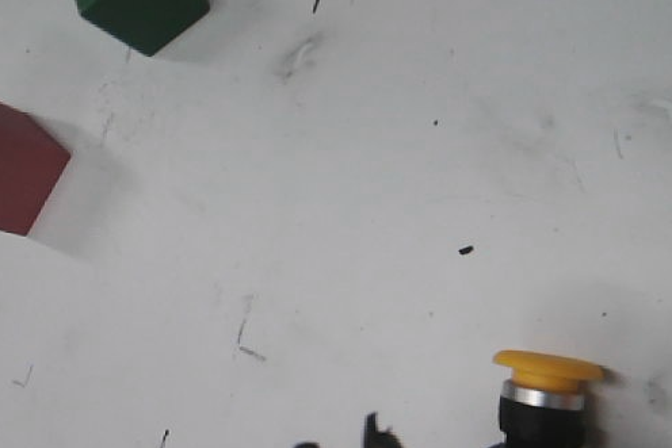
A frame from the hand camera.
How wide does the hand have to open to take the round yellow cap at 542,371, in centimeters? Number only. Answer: 1.3
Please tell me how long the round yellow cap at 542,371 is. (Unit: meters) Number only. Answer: 0.031
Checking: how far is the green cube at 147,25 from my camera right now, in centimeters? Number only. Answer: 35.9
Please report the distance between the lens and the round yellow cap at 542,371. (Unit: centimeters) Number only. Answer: 23.5
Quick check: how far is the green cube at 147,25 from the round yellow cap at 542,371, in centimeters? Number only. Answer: 27.4
